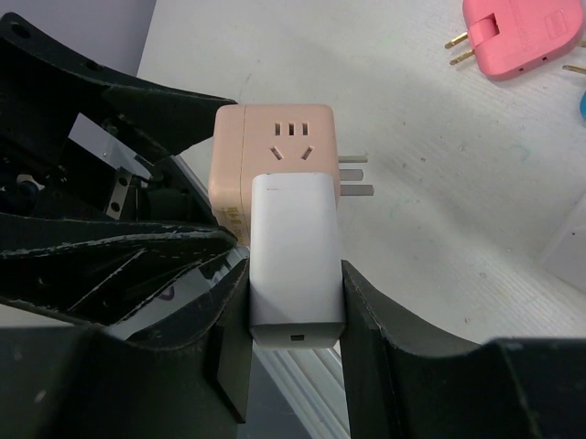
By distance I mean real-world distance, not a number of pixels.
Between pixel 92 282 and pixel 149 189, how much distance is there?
0.976 ft

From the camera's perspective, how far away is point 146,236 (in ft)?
0.467

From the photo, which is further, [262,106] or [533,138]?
[533,138]

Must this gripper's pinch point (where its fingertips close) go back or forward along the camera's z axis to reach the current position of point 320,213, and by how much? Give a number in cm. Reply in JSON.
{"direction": "back", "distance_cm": 2.2}

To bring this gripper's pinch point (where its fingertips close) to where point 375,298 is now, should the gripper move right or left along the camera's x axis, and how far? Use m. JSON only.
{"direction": "right", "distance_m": 0.022}

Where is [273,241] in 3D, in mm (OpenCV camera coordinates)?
(-9, 6, 123)

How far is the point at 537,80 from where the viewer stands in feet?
0.727

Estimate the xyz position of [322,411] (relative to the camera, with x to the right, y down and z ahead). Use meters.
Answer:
(0.022, 0.180, 0.347)

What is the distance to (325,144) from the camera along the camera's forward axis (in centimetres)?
16.0

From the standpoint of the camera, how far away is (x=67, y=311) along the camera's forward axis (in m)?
0.155

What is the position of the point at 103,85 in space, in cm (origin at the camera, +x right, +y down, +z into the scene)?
(-10.1, -7.2, 18.4)

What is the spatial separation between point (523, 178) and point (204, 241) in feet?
0.666

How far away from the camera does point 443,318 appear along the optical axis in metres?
0.269

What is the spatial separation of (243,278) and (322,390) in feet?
0.892

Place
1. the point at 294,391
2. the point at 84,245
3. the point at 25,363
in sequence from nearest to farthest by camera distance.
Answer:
the point at 25,363 < the point at 84,245 < the point at 294,391

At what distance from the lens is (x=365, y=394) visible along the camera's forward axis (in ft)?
0.271

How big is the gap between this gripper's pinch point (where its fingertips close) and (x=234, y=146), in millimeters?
60

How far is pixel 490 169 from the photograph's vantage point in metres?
0.242

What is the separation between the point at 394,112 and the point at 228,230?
191 millimetres

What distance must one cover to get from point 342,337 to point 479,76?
0.703ft

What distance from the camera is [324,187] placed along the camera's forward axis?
13.3 centimetres

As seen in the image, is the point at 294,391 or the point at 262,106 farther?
the point at 294,391

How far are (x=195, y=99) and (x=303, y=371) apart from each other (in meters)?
0.280

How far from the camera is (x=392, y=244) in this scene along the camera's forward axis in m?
0.294

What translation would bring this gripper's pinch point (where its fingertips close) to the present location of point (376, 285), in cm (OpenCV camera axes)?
(6.6, 3.4, 15.6)

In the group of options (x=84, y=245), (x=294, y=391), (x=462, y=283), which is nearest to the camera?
(x=84, y=245)
